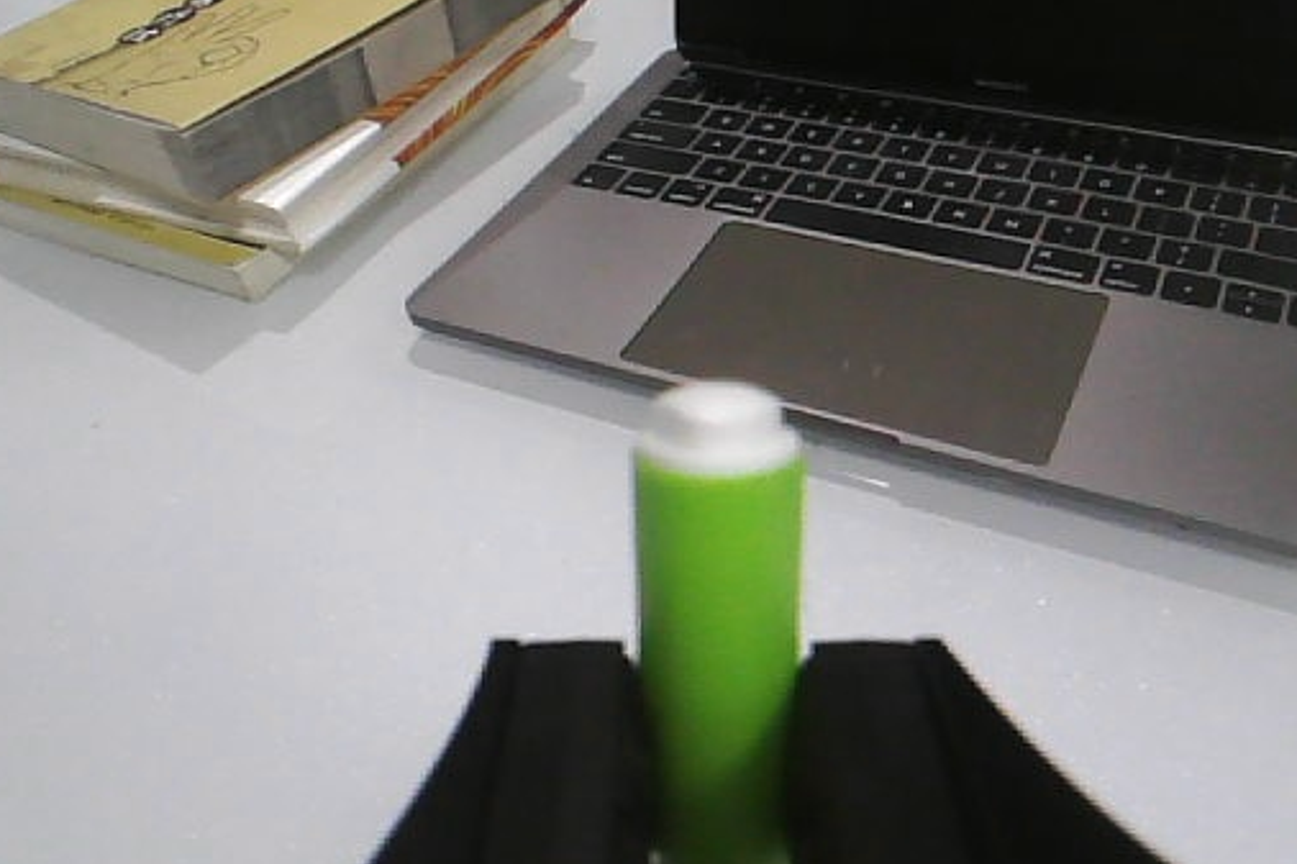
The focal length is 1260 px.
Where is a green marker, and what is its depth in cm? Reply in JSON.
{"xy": [718, 455], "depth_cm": 9.9}
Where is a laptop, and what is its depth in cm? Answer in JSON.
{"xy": [1016, 160], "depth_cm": 47.7}
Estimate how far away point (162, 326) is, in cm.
44.7
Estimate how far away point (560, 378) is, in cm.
41.0
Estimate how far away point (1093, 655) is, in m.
0.315
